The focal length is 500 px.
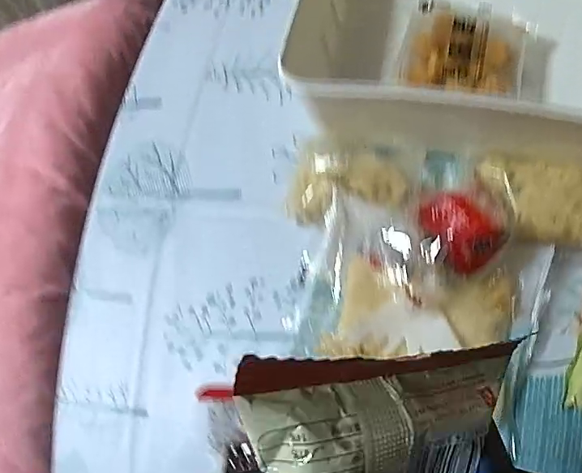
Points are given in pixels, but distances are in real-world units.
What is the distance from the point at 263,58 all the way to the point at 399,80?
0.13m

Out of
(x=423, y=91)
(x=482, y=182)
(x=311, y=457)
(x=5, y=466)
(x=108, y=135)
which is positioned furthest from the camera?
(x=108, y=135)

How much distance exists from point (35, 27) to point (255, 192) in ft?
2.08

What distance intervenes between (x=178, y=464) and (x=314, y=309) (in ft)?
0.48

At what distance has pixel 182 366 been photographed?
0.34 m

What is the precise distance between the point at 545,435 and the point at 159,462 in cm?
26.7

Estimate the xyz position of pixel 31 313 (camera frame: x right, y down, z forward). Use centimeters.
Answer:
(-32.7, 8.2, 55.7)

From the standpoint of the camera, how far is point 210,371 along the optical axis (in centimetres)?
33.5

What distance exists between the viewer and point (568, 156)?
0.29 meters

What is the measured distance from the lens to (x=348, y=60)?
1.279ft

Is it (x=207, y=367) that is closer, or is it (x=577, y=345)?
(x=577, y=345)

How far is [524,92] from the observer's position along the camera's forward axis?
0.35 metres

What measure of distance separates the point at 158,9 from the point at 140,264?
0.54m

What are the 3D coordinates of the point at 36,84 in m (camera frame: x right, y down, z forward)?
(-0.385, -0.233, 0.653)

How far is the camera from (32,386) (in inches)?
20.87

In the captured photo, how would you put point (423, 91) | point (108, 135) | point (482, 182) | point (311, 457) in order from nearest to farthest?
point (311, 457) < point (423, 91) < point (482, 182) < point (108, 135)

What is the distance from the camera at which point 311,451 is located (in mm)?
76

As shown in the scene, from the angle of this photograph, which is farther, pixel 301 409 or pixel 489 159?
pixel 489 159

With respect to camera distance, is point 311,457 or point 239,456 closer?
point 311,457

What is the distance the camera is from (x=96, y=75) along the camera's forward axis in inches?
25.50

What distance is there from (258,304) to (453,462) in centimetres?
26.1

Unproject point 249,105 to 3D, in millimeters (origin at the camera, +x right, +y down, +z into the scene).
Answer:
(-36, -107, 400)

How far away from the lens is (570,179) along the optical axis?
0.957 feet
